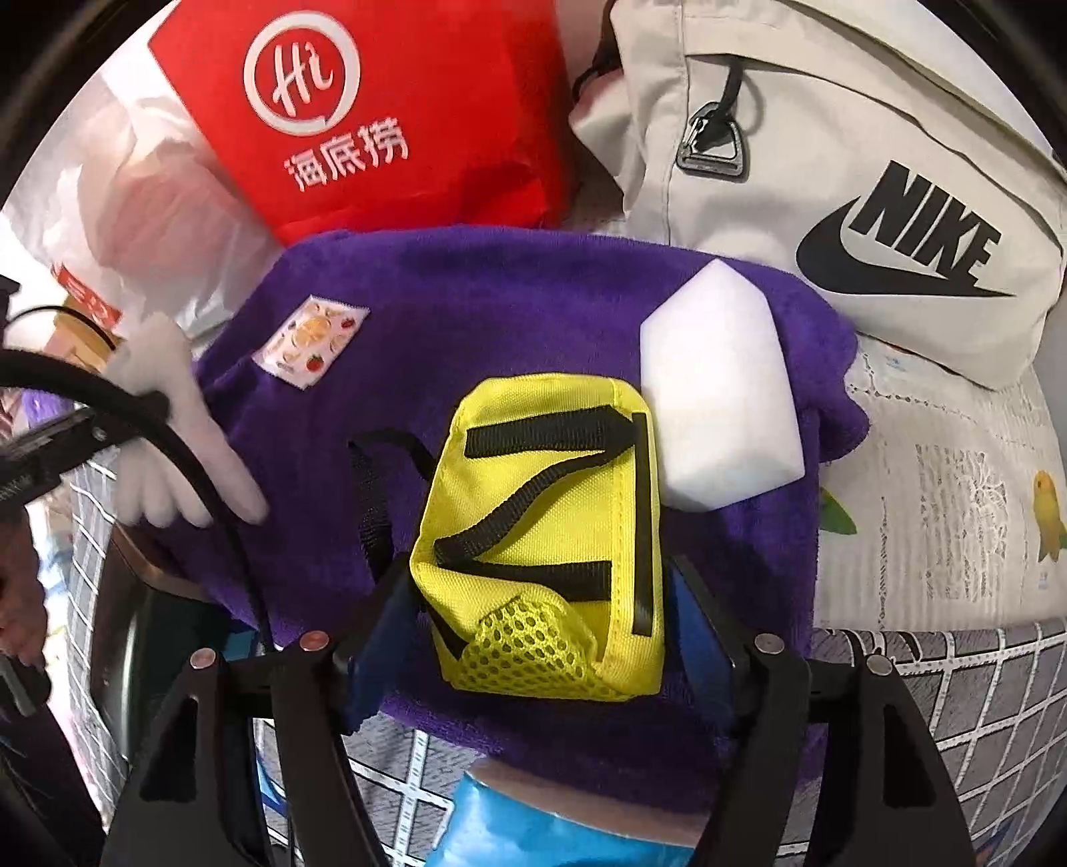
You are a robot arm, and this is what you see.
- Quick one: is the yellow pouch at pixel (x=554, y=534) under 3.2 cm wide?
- Nope
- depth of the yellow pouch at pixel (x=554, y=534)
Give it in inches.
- About 4.5 in
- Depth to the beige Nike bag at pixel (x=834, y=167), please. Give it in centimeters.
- About 10.6 cm
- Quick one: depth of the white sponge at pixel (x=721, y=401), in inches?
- About 4.5 in
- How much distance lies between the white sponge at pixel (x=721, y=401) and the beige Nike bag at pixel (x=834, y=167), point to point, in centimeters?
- About 12.5 cm
